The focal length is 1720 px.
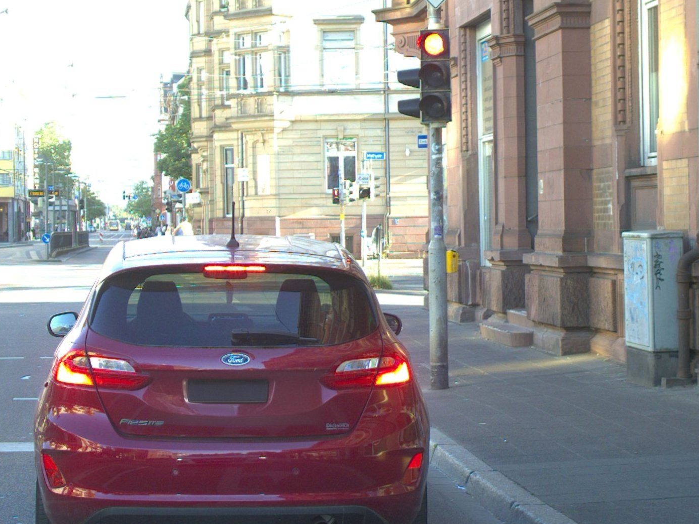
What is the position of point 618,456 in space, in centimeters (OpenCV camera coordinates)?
(166, 120, 1070)

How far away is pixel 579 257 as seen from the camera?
1732cm

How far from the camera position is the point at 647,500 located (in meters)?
9.02

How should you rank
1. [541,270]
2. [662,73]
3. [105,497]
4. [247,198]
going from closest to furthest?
1. [105,497]
2. [662,73]
3. [541,270]
4. [247,198]

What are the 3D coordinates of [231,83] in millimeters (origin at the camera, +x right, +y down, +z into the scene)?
(-4951, -7485, 72328)

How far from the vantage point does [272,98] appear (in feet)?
215

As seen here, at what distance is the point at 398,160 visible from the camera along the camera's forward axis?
65557 millimetres

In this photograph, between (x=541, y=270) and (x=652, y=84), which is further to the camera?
(x=541, y=270)

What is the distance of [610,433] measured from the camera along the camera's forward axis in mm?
11762

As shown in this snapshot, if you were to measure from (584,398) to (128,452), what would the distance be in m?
7.48

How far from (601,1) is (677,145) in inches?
110

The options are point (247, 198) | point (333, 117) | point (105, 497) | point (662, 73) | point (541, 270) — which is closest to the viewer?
point (105, 497)

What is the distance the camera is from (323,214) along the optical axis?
65525mm

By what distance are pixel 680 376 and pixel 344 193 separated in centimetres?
5162

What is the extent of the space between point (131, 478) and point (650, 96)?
10.6 metres

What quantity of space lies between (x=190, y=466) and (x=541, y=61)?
14.0 metres

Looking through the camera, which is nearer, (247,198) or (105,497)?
(105,497)

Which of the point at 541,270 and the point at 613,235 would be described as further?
the point at 541,270

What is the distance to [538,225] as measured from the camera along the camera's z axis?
2022 cm

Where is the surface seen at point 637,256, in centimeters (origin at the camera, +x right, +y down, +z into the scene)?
(274, -5, 1640)

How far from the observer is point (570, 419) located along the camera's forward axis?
41.1 ft

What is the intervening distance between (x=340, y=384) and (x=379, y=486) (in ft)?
1.46

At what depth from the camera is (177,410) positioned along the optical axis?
6758mm
